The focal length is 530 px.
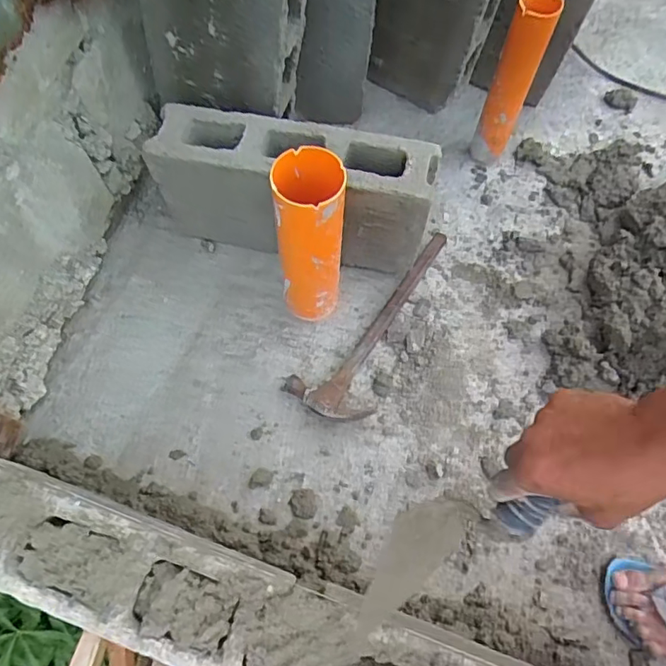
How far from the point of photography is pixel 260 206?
770 millimetres

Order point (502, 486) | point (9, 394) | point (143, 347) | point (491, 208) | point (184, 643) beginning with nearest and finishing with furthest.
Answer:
1. point (502, 486)
2. point (184, 643)
3. point (9, 394)
4. point (143, 347)
5. point (491, 208)

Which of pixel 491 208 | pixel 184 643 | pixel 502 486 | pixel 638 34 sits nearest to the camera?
pixel 502 486

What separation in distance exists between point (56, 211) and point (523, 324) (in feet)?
2.323

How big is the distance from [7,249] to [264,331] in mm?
356

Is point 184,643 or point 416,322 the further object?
point 416,322

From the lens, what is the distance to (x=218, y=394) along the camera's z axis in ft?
2.559

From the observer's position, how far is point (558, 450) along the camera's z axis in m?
0.342

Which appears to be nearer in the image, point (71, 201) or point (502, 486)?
point (502, 486)

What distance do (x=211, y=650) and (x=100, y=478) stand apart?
342 mm

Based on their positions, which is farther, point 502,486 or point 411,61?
point 411,61

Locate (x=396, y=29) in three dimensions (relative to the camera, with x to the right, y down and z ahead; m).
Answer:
(0.106, -0.505, 0.884)

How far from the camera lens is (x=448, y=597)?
0.680 metres

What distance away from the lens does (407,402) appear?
2.550 feet

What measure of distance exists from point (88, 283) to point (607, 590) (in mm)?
838

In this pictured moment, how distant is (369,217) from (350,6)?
324 mm

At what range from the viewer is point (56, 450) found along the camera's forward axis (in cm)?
72.2

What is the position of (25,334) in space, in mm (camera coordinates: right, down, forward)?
(-424, 2, 734)

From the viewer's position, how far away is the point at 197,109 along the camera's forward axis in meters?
0.745

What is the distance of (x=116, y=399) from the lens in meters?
0.777

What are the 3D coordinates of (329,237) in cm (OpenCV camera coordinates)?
(-0.5, -11.2, 62.0)

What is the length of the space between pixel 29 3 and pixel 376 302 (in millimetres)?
567

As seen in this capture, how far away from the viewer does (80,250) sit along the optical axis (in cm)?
79.8
